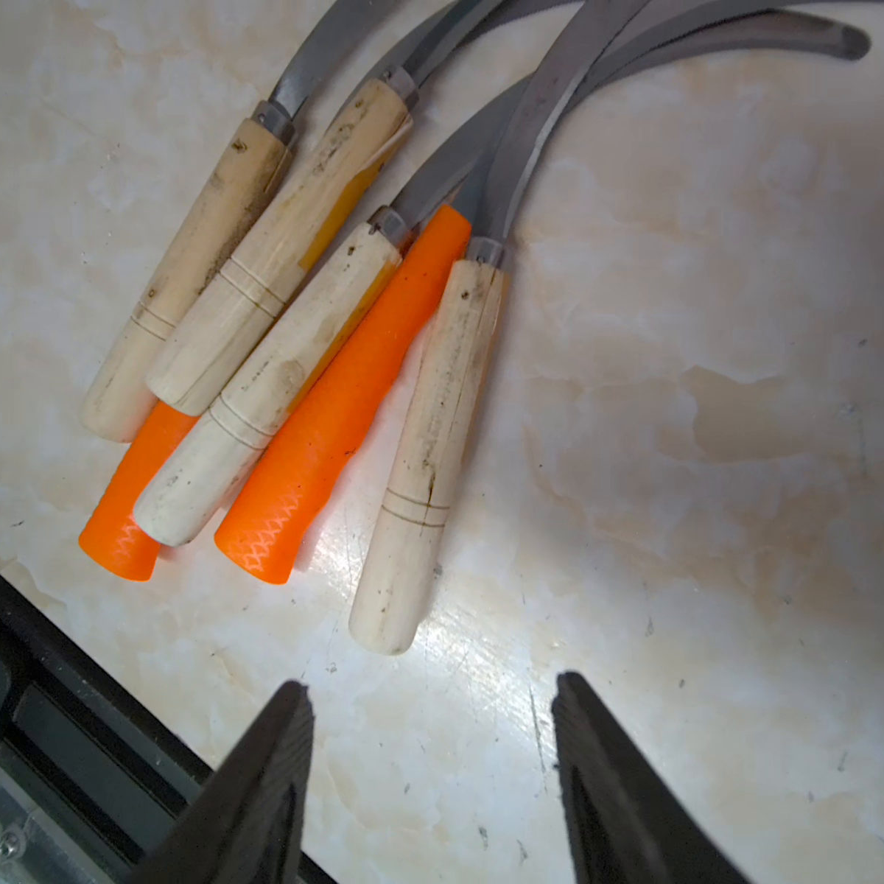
<question>tell me up or down in the wrist image to point at the wood-handled sickle at x=457, y=351</question>
<answer>Up</answer>
<question>Can you tell how far the outermost orange handle at x=290, y=483 is from the camera? Roughly is fine.</question>
<answer>7 inches</answer>
<question>The wood-handled sickle at x=457, y=351 — how far ahead of the fingertips along the approach axis? Roughly is fine.</question>
<answer>4 inches</answer>
<question>gripper has to go left to reach the outermost orange handle at x=290, y=483?</question>
<answer>Yes</answer>
